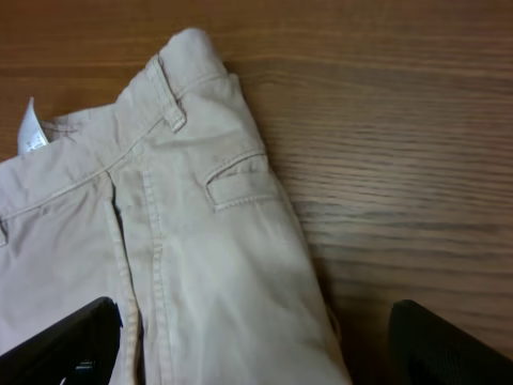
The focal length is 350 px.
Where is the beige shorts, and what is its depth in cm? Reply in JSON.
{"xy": [136, 214], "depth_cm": 22.1}
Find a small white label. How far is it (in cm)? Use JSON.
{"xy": [32, 140], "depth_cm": 25.6}
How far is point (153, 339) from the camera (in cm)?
19.5
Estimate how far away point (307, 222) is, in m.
0.229
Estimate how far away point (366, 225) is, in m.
0.219
